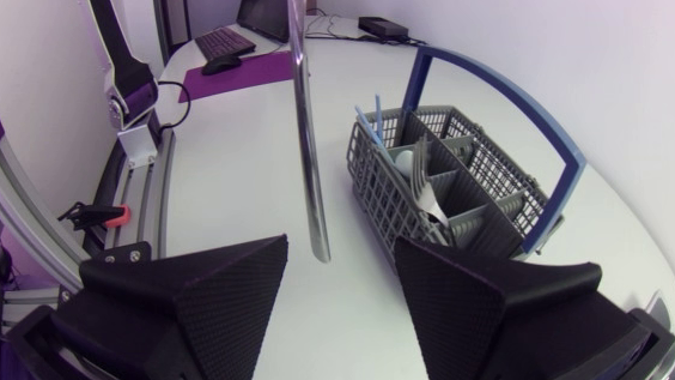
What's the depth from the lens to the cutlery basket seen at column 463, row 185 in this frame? About 25.3 centimetres from the camera.
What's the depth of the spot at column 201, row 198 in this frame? About 36.3 centimetres from the camera.
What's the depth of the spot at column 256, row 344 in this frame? About 9.0 centimetres from the camera.
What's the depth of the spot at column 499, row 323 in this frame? About 4.4 centimetres from the camera.
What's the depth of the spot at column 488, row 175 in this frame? About 30.0 centimetres from the camera.
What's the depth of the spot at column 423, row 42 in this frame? About 94.0 centimetres from the camera.
